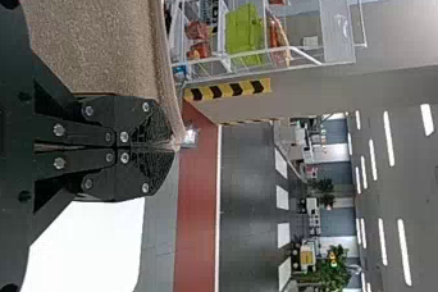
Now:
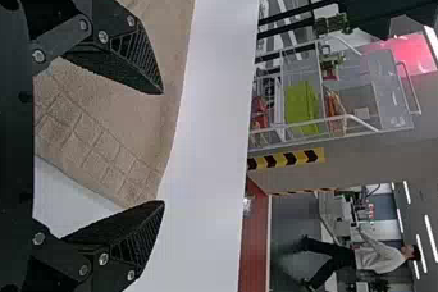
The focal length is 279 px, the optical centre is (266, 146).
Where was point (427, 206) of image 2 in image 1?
[372, 132]
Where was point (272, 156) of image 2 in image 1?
[217, 87]
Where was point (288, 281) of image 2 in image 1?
[240, 202]
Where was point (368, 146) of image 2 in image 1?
[313, 78]
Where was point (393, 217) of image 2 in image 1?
[344, 140]
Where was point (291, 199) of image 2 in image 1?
[243, 127]
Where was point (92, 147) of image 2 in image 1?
out of view
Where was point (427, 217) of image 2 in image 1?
[371, 141]
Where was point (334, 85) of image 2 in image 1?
[283, 9]
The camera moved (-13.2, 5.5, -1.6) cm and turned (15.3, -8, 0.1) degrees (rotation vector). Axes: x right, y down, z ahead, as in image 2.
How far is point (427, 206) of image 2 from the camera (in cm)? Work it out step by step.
In image 1: (372, 132)
Lens distortion: small
Corrected for the turn = (372, 132) rotated by (-15.3, 8, -0.1) degrees = (423, 209)
Shift in x = 423 − 427 = -4 px, too small to triangulate
Depth ≈ 765.6 cm
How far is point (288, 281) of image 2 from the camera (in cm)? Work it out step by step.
In image 1: (240, 202)
Lens distortion: small
Corrected for the turn = (240, 202) rotated by (-15.3, 8, -0.1) degrees = (279, 286)
Shift in x = 279 − 288 = -9 px, too small to triangulate
Depth ≈ 366.2 cm
